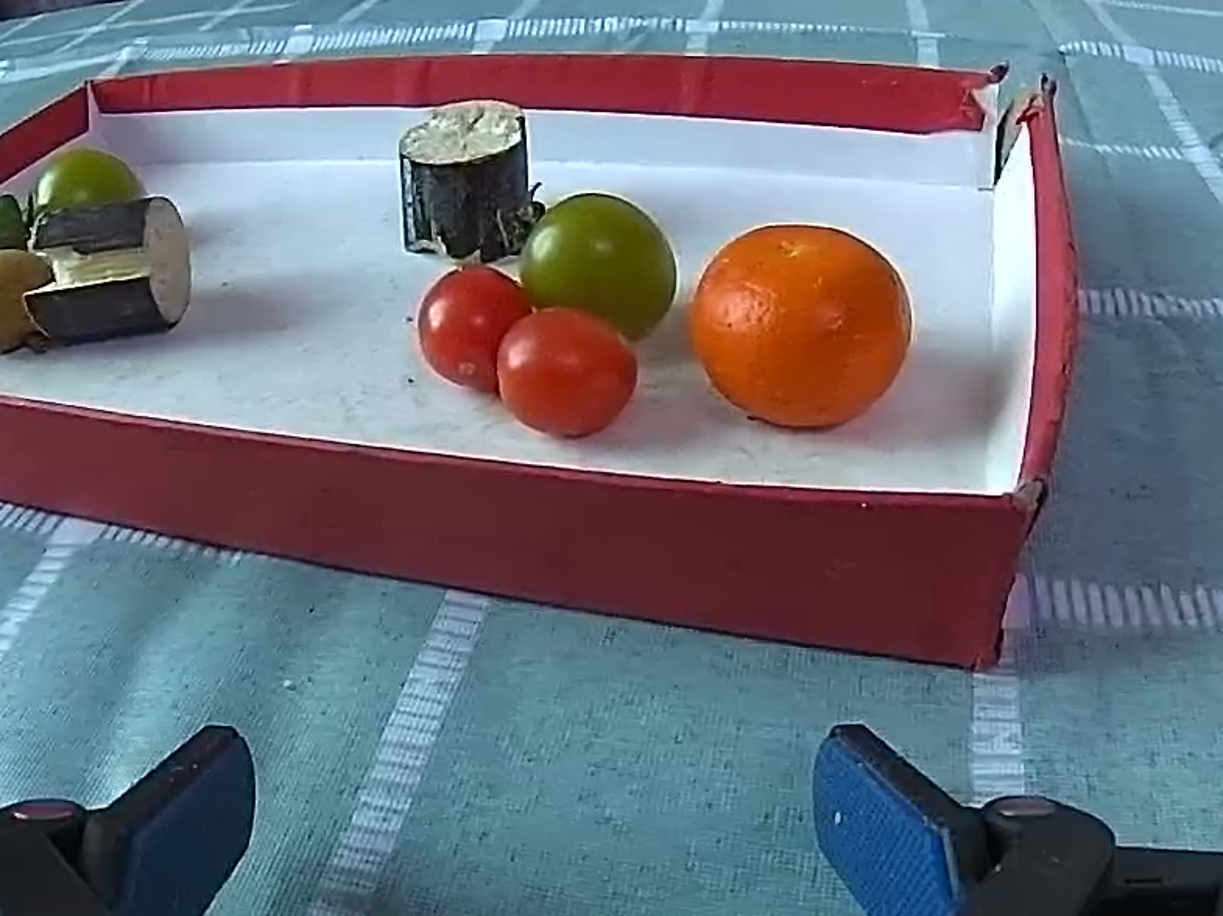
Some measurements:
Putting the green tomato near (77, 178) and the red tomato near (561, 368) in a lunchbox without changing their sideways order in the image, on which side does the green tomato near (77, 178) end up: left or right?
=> left
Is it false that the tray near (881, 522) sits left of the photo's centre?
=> yes
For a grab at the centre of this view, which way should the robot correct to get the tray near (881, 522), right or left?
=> right
